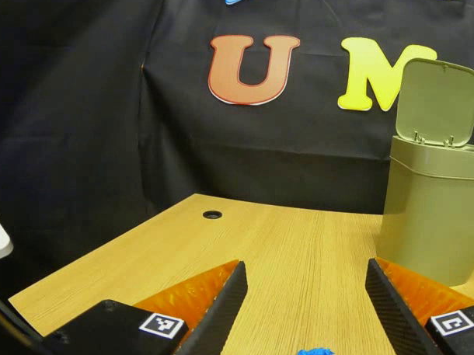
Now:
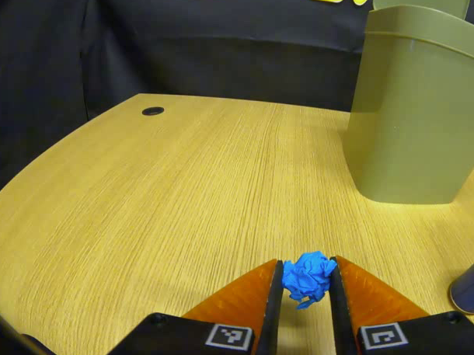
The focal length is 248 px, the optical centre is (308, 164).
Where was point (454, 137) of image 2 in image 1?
[462, 240]
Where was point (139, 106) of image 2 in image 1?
[199, 207]
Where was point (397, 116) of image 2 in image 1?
[415, 232]
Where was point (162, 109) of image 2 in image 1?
[220, 214]
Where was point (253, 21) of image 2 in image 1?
[295, 133]
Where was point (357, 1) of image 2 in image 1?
[383, 107]
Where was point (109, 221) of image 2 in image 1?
hidden
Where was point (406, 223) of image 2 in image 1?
hidden
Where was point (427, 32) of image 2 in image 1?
[437, 168]
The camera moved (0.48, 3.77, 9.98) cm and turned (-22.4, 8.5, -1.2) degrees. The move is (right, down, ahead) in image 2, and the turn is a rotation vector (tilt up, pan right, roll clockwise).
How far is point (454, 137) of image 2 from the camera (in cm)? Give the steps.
Same point in image 1: (462, 240)
Lens distortion: too large to triangulate
Depth ≈ 25.0 cm
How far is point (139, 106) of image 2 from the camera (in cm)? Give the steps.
Same point in image 1: (199, 207)
Lens distortion: too large to triangulate
Depth ≈ 46.2 cm
